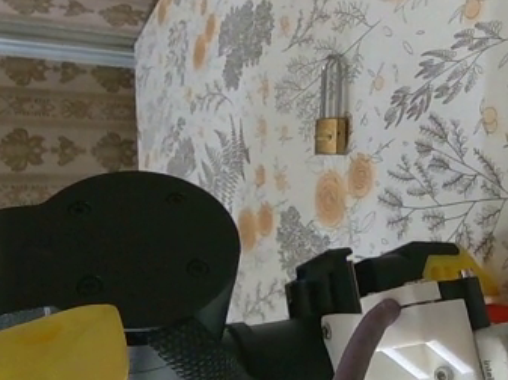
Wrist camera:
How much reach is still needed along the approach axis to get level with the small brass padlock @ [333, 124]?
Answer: Along the tool axis, the small brass padlock @ [333, 124] sits beyond the tool tip by 298 mm.
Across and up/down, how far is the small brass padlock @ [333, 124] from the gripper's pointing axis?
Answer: To line the gripper up with the small brass padlock @ [333, 124] in its own frame, it should move 2 mm right and 115 mm down.
